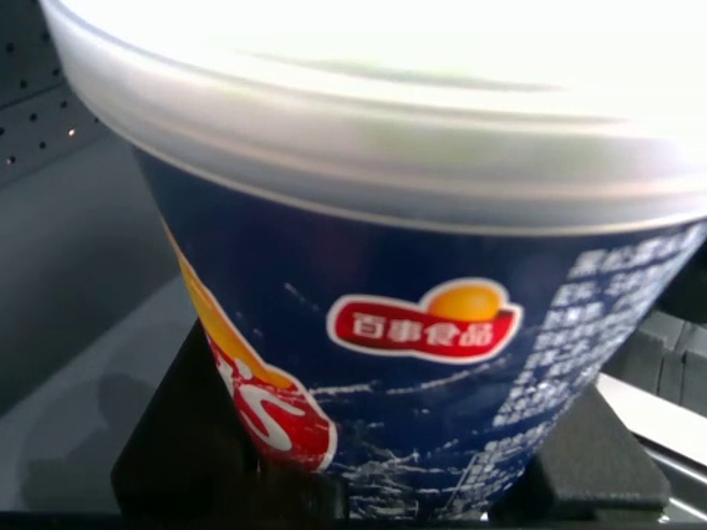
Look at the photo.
The point at (x=111, y=304) sits 27.4 centimeters from the camera.
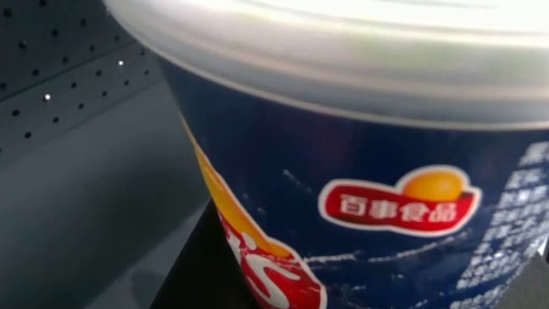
The point at (x=10, y=135) sits 34.0 centimeters from the camera.
